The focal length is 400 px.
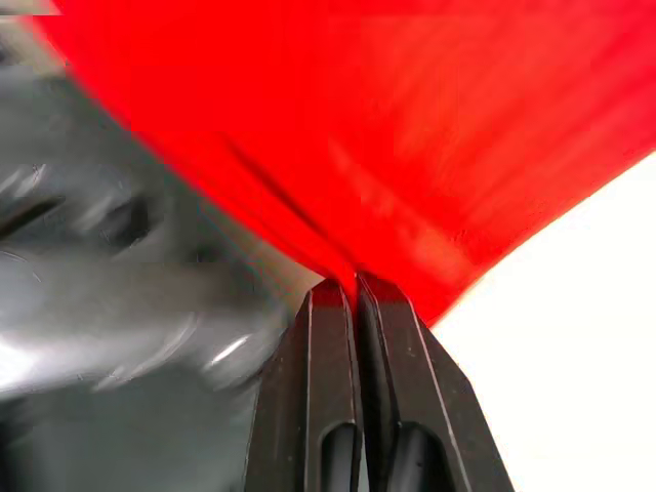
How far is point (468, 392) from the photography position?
64 mm

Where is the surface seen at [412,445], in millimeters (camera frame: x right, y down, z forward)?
(13, 29, 59)

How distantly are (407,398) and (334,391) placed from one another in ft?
0.036

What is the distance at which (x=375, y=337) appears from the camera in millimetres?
70

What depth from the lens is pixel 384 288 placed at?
8.1 cm

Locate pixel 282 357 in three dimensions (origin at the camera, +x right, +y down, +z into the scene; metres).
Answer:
(-0.007, 0.019, 0.068)

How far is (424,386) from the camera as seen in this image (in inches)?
2.45

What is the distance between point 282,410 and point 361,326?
0.025 meters

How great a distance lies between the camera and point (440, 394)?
2.44 inches

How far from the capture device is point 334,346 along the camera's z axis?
68 millimetres

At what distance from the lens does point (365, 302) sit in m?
0.078

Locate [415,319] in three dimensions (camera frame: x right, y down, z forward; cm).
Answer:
(1.7, 1.4, 7.4)

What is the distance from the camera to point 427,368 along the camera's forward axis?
65 millimetres

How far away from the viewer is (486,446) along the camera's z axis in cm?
5.7
